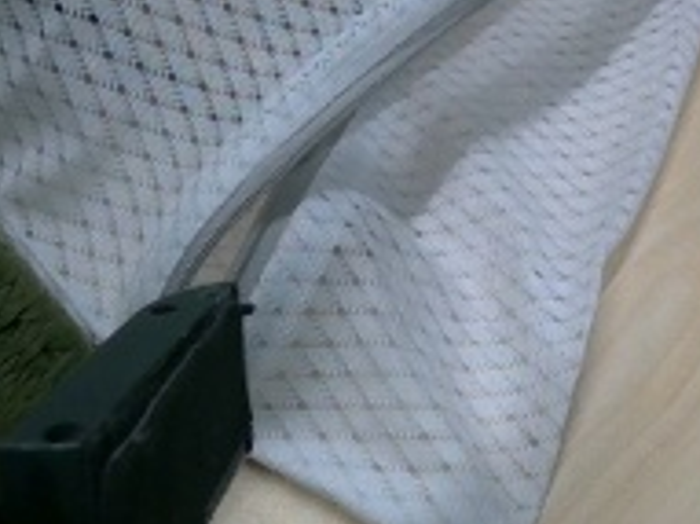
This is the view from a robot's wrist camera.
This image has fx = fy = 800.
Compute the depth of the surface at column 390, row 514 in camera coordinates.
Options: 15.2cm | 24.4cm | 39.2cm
15.2cm
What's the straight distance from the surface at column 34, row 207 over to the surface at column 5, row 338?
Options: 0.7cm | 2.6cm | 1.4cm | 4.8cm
4.8cm
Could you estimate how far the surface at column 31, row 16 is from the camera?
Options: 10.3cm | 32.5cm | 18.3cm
18.3cm
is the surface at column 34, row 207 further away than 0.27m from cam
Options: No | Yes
No
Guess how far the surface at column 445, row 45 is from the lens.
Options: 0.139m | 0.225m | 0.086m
0.225m
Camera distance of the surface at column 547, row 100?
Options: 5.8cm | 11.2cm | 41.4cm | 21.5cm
21.5cm
